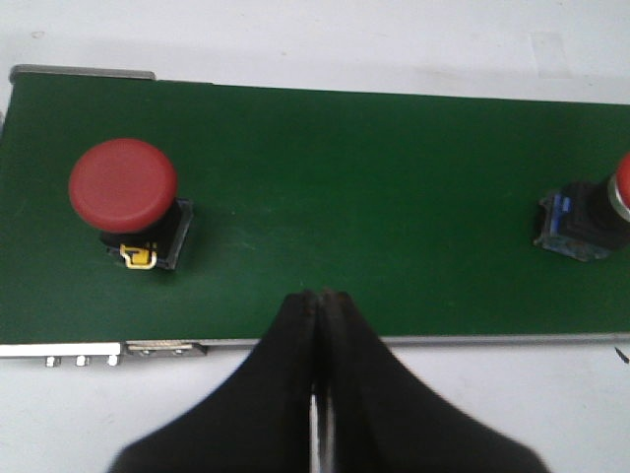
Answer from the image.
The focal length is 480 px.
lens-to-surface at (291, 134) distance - 28 centimeters
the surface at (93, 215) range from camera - 19 centimeters
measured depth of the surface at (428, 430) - 6 centimeters
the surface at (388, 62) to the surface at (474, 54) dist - 7 centimeters
